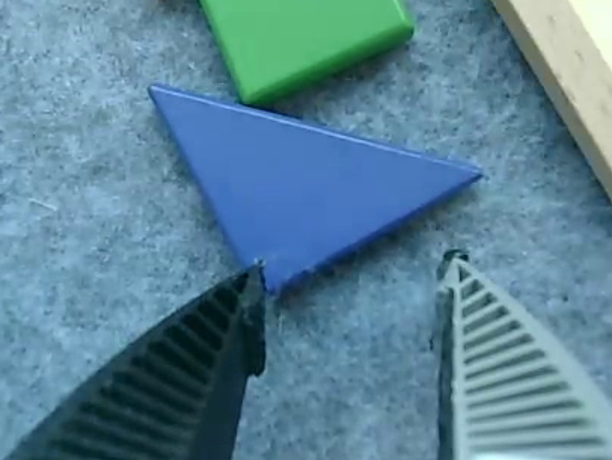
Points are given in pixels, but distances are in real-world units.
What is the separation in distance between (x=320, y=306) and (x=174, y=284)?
29mm

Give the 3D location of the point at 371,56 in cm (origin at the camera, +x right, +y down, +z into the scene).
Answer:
(1.2, -3.3, 12.6)

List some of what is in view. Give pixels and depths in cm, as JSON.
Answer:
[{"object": "blue triangle", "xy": [303, 190], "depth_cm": 12.3}]

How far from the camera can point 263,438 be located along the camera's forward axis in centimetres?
13.3

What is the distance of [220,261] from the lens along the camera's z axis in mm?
134

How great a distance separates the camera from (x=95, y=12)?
0.136 metres

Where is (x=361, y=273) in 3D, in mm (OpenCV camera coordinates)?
(11, 8, 131)

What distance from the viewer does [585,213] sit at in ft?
0.419

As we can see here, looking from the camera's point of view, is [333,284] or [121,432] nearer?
[121,432]

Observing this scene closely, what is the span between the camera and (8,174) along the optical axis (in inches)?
5.39

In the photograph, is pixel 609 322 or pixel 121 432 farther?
pixel 609 322

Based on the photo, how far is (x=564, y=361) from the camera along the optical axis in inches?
3.61

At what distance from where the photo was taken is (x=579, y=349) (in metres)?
0.128

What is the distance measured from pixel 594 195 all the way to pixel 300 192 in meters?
0.055

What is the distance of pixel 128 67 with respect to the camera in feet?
0.444

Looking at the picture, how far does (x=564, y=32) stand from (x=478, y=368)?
66mm

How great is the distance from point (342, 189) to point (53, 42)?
6.7 centimetres

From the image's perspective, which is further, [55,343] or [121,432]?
[55,343]
